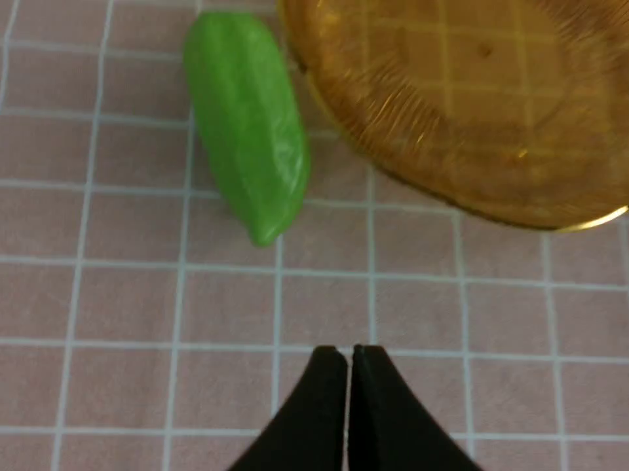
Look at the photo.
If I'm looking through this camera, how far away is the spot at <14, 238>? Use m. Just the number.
0.286
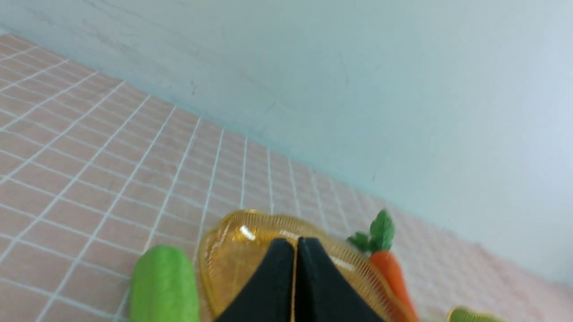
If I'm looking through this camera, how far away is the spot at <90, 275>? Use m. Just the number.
0.331
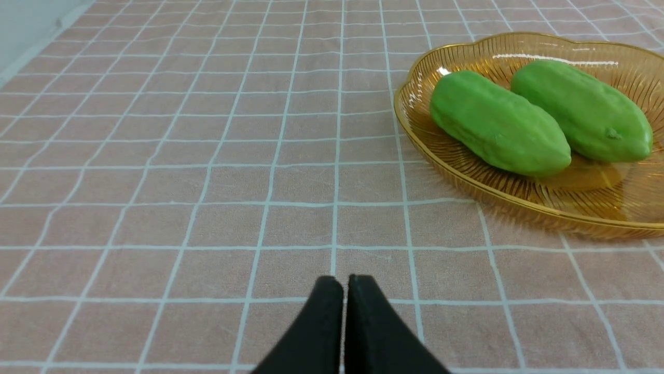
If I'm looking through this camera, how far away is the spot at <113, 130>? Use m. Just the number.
0.397
